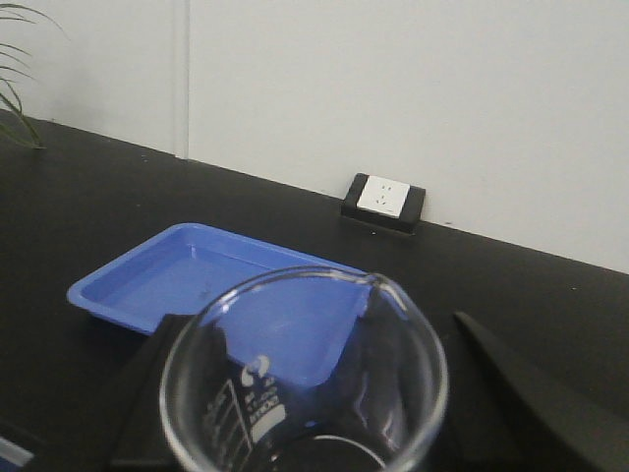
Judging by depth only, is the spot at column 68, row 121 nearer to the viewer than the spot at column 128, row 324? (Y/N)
N.

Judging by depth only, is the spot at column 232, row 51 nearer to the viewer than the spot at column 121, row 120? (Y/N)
Y.

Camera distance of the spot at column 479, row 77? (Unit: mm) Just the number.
878

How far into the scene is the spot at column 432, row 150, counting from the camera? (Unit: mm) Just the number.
950

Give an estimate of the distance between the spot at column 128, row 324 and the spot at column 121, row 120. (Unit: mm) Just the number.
805

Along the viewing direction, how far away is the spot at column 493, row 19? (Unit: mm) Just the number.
841

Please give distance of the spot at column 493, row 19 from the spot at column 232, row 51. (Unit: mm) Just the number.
520

